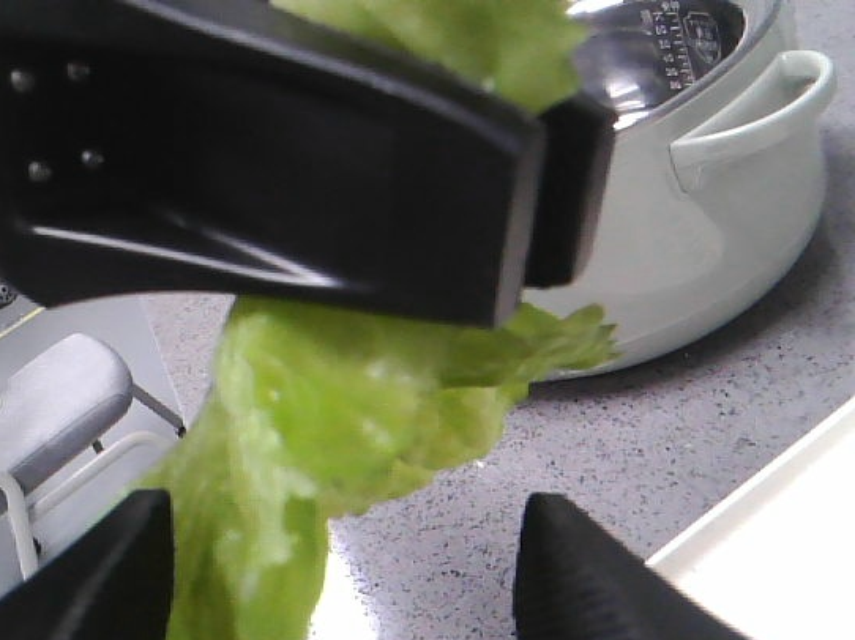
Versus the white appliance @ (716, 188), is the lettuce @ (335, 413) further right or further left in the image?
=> left
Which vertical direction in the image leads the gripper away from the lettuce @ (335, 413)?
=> down
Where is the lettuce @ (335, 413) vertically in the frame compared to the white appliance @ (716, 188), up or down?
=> down
